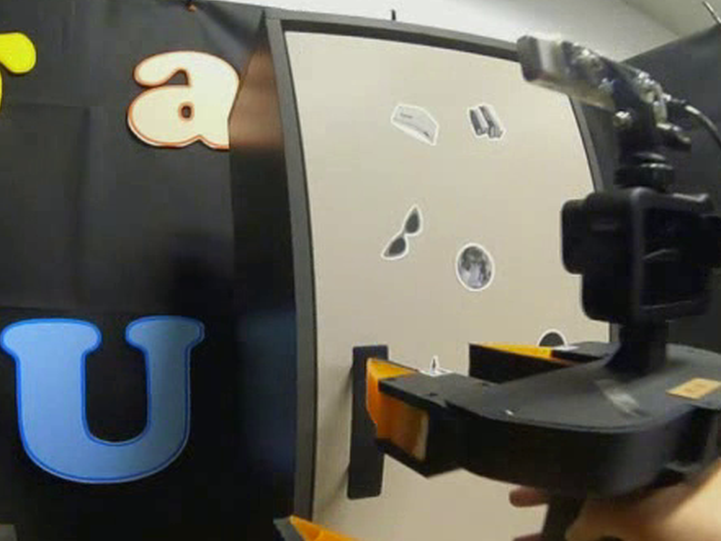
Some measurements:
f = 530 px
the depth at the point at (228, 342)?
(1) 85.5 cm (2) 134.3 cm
1
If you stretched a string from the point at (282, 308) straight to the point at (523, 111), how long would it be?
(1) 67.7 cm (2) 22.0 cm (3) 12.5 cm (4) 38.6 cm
4
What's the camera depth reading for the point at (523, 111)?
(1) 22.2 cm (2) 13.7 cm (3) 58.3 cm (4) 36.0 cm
3
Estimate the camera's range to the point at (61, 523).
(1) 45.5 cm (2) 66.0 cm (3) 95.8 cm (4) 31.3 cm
2
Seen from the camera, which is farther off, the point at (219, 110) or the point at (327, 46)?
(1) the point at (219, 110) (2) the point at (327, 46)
1
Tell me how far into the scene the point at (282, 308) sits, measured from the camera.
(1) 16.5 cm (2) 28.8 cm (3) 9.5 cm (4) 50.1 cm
4
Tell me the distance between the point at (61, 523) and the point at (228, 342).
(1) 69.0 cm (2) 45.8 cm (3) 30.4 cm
2
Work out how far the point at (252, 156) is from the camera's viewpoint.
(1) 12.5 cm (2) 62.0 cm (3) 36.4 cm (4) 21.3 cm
2
